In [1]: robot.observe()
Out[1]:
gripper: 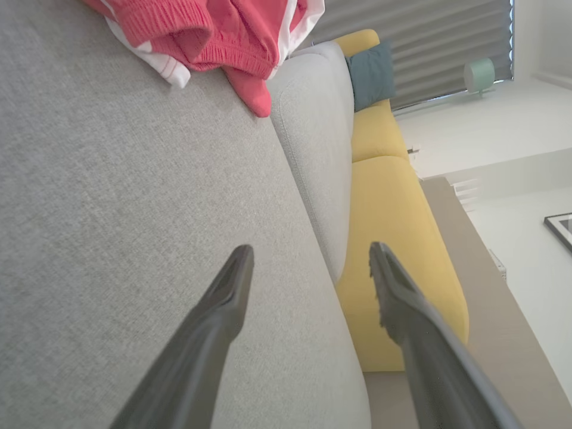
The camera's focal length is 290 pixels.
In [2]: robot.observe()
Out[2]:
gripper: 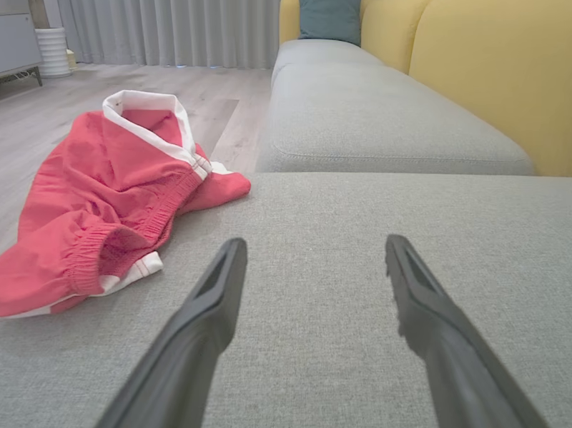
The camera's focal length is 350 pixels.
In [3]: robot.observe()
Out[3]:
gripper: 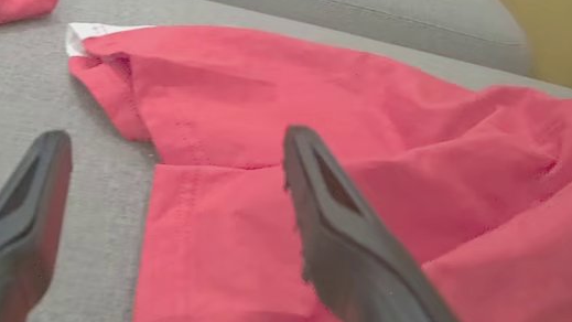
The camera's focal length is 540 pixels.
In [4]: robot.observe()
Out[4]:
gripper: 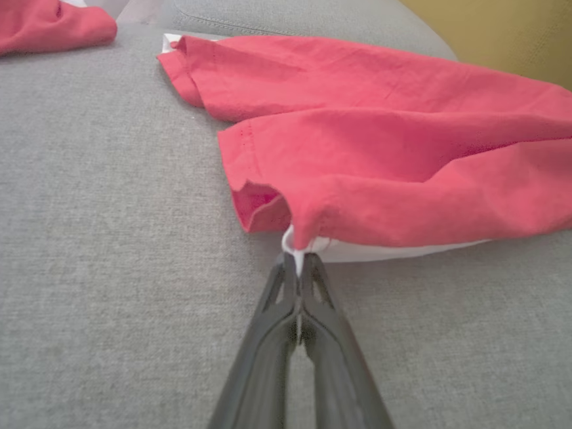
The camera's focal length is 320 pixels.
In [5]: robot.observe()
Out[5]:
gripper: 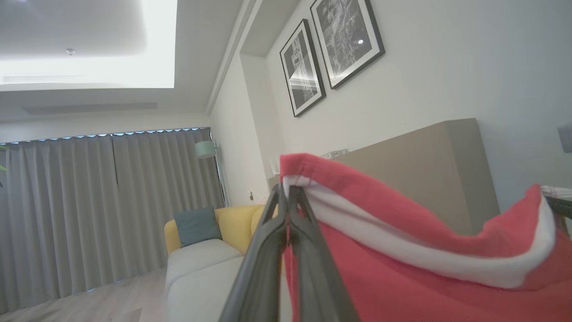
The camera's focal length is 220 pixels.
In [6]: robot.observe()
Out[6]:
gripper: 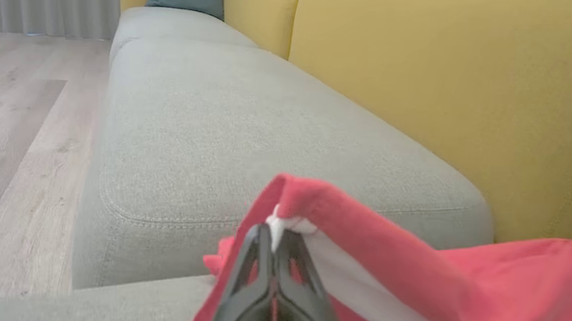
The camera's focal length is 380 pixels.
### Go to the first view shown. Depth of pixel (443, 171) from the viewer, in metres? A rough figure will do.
Approximately 1.92 metres

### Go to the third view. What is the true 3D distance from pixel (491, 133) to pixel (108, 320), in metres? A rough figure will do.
Approximately 0.19 metres

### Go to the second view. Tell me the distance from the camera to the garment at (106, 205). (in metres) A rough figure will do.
Approximately 0.31 metres

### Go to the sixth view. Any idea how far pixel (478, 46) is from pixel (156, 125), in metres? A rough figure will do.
Approximately 0.54 metres

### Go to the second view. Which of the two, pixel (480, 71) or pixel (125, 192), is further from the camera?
Pixel (480, 71)

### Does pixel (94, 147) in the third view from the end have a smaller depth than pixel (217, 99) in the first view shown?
Yes

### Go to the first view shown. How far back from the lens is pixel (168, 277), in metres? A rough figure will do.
Approximately 0.18 metres

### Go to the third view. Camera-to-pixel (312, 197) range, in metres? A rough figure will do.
Approximately 0.09 metres

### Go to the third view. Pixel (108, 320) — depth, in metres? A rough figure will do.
Approximately 0.18 metres

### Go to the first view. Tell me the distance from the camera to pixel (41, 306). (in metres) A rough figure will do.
Approximately 0.12 metres

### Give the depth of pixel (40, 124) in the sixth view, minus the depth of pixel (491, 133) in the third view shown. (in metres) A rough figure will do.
1.11 metres

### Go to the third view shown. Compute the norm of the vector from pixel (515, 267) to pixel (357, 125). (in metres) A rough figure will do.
Approximately 0.10 metres

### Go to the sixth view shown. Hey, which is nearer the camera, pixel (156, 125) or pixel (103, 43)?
Pixel (156, 125)

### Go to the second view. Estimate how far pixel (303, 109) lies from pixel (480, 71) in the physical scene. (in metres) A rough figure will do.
Approximately 0.55 metres

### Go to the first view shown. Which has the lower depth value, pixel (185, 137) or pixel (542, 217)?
Pixel (185, 137)

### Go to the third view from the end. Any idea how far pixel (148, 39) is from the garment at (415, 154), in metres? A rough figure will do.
Approximately 0.25 metres

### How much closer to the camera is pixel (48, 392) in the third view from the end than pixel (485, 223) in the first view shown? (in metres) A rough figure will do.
1.63 metres

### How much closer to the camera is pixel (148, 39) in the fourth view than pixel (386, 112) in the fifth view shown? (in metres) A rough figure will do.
0.88 metres

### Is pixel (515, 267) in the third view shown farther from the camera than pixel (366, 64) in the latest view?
No

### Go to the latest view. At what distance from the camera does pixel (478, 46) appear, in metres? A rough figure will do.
Approximately 0.67 metres

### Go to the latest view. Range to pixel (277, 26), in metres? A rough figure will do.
Approximately 1.56 metres

